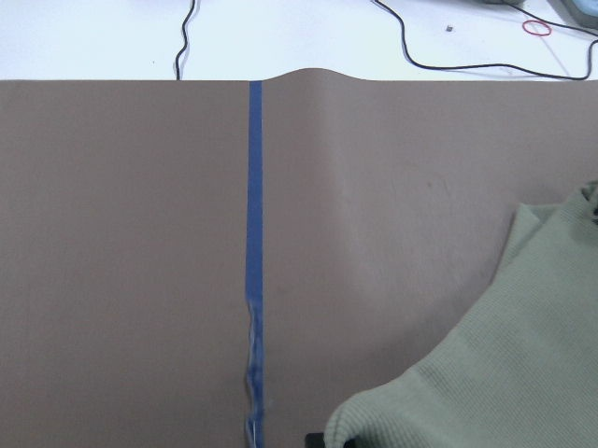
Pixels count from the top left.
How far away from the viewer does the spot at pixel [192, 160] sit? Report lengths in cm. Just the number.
30.7
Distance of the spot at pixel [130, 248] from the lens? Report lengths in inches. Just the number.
10.3
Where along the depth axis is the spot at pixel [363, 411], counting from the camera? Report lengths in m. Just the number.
0.175
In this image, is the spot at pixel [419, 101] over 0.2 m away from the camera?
yes
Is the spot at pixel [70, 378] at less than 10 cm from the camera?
no
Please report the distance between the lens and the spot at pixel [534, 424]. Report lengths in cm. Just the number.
20.8
